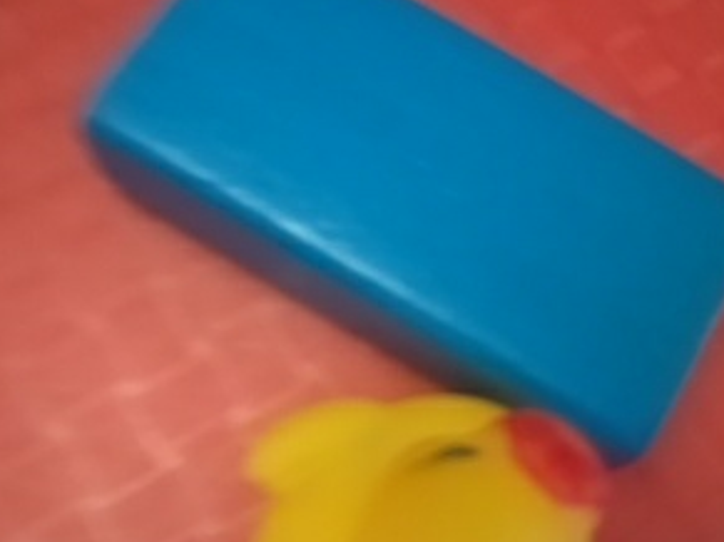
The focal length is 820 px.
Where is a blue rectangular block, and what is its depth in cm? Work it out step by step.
Location: (332, 133)
Endpoints: (153, 29), (700, 350)
Span in pixels = sqrt((700 - 153)^2 + (350 - 29)^2) = 634 px
Actual span: about 6.1 cm
Distance from the camera = focal length * actual span / span in pixels = 820 * 6.1 / 634 = 7.9 cm
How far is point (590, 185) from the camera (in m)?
0.08
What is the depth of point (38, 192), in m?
0.09
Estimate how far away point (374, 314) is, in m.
0.08
